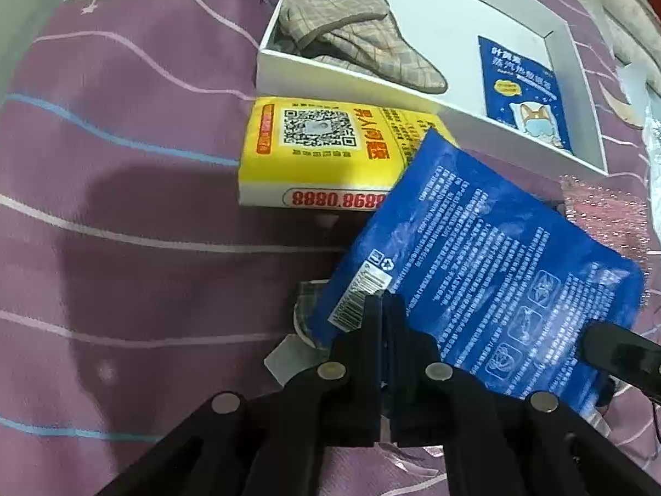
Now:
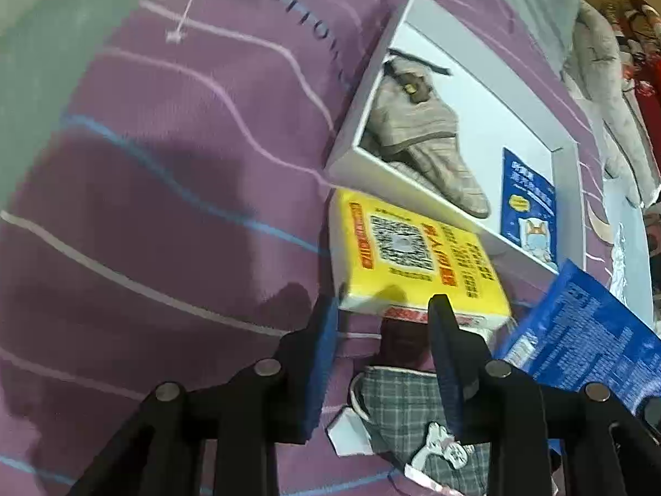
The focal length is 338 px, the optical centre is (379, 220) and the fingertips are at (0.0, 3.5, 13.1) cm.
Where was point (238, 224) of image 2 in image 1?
[148, 150]
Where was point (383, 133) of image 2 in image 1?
[292, 29]
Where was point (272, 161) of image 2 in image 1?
[192, 90]
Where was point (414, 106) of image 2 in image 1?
[330, 0]
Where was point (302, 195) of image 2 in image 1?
[223, 114]
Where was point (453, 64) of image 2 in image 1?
out of view
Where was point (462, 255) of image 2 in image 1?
[406, 130]
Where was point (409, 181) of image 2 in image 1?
[330, 68]
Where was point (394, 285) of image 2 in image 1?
[296, 165]
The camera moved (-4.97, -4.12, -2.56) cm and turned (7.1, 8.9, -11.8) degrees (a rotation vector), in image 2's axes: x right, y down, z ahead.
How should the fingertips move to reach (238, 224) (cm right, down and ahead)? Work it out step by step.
Same point in image 1: (148, 150)
Lens distortion: too large to triangulate
Estimated depth ≈ 13.2 cm
Right of the camera ≈ -5.9 cm
Down from the camera ≈ 0.1 cm
Offset = (right, down, depth) - fingertips = (-5.9, 0.1, 13.2) - (0.0, 3.5, 13.1) = (-5.9, -3.4, 0.1) cm
Between the fingers? no
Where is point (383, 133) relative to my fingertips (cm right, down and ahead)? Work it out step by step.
Same point in image 1: (292, 29)
Lens distortion: large, but it has little effect on this depth
With the camera's turn undone = (292, 29) rotated by (-7.1, -8.9, 11.8) degrees = (278, 56)
Parallax in x = 278 - 383 = -105 px
Pixels from centre = 278 - 379 = -101 px
Depth = (focal length × move right - pixels from centre × move ahead) / parallax = (338 × (-4.97) - (-101) × (-2.56)) / (-105) = (-1679.86 - 258.56) / (-105) = -1938.42 / (-105) = 18.5 cm
Right of the camera = (x - centre x) × depth / focal length = (383 - 379) × 18.5 / 338 = 0.2 cm
Down from the camera = (y - centre y) × depth / focal length = (133 - 220) × 18.5 / 338 = -4.8 cm
Offset = (right, down, depth) - fingertips = (0.2, -4.8, 18.5) - (0.0, 3.5, 13.1) = (0.2, -8.3, 5.4) cm
Between the fingers? no
